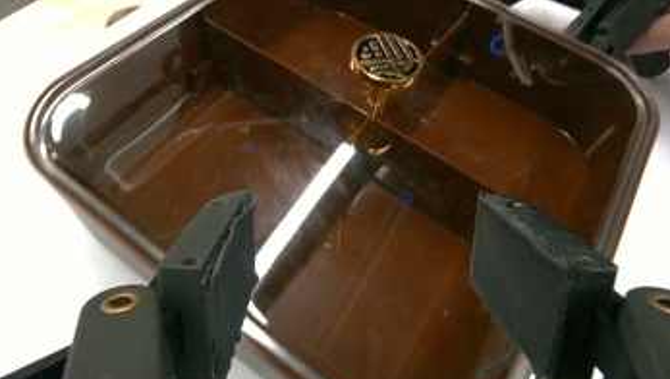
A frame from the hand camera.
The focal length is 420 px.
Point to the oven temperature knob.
I don't see any oven temperature knob in this image.
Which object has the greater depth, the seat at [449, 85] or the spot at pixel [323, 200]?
This photo doesn't show any seat.
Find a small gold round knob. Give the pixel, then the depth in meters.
[387, 58], 0.191 metres
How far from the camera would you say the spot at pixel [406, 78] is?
0.184 metres
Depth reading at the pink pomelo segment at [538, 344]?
I can't see the pink pomelo segment here.
